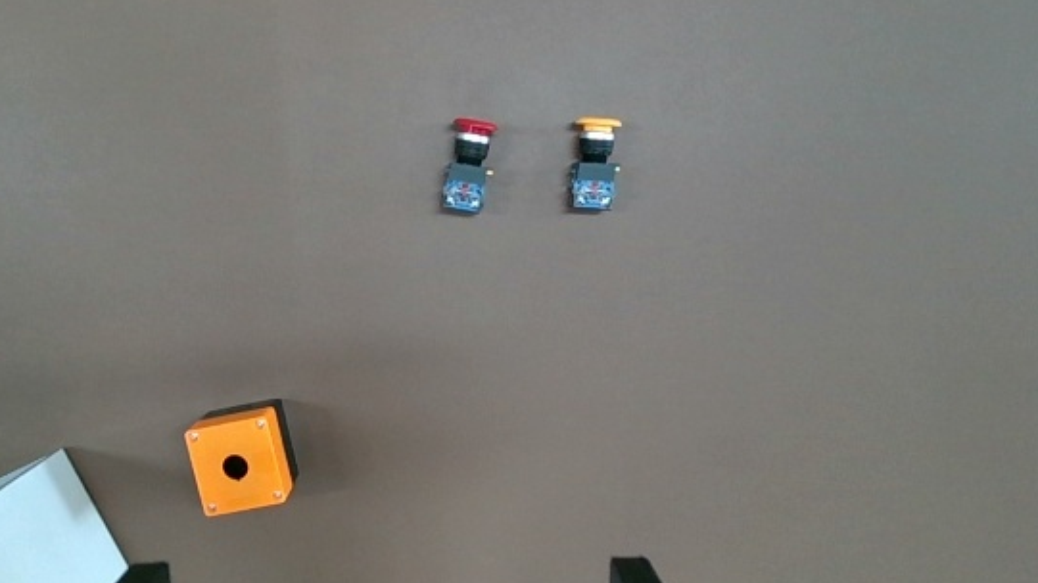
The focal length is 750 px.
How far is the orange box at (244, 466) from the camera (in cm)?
64.0
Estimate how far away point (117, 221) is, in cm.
66.3
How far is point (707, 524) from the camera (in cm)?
69.8
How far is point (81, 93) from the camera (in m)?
0.648
